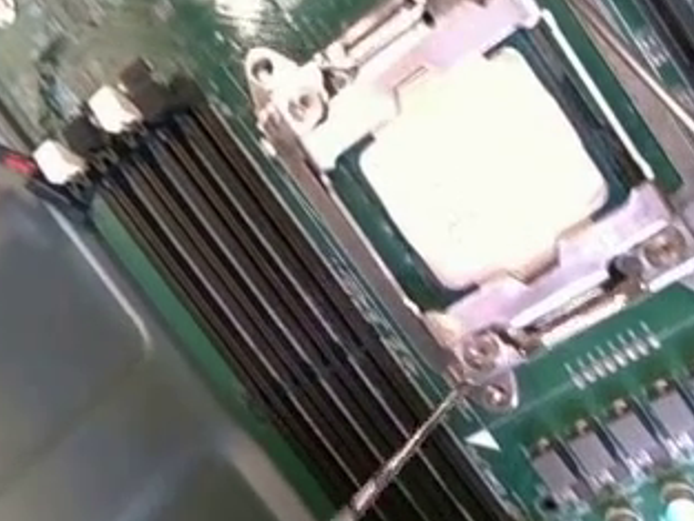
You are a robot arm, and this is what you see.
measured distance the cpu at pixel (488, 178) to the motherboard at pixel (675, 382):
0.065 metres.
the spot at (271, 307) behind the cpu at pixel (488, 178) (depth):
0.031 metres.
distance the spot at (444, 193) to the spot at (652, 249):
0.046 metres.
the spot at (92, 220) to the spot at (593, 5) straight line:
0.132 metres.
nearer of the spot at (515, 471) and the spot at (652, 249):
The spot at (652, 249).
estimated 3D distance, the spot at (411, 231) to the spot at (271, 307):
0.045 metres.
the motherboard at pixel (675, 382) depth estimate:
0.200 metres.
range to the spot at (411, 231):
0.198 metres.
